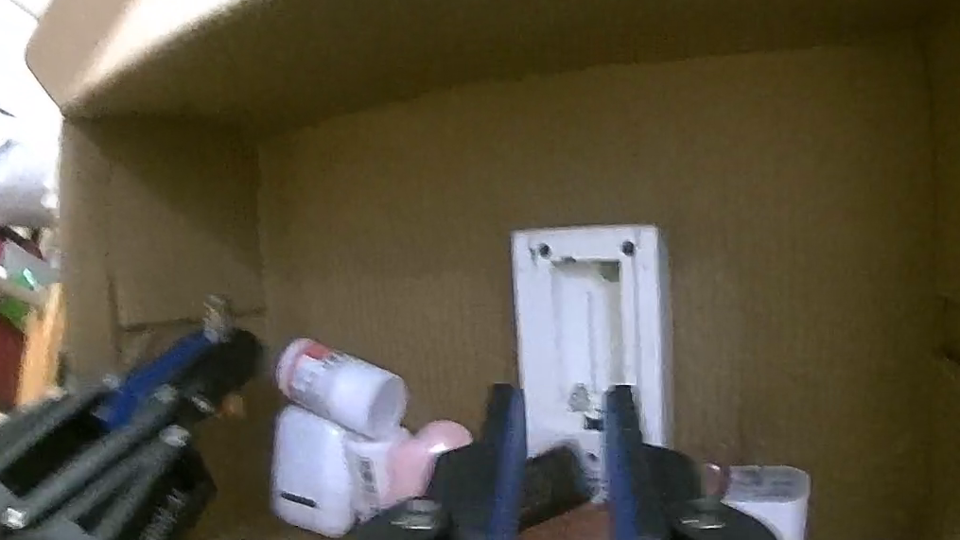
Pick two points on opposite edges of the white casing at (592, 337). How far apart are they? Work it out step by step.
True size ≈ 8.2 cm
Edges: (588, 227), (598, 497)
Apparent size = √((598 - 588)² + (497 - 227)²) = 270 px
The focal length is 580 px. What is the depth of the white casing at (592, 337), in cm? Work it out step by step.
Distance = focal length · true size / apparent size = 580 · 8.2 / 270 = 17.6 cm
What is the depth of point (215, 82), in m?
0.149
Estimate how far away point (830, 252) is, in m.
0.160
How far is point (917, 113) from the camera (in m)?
0.149
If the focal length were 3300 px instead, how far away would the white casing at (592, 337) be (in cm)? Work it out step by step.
Distance = focal length · true size / apparent size = 3300 · 8.2 / 270 = 100.2 cm
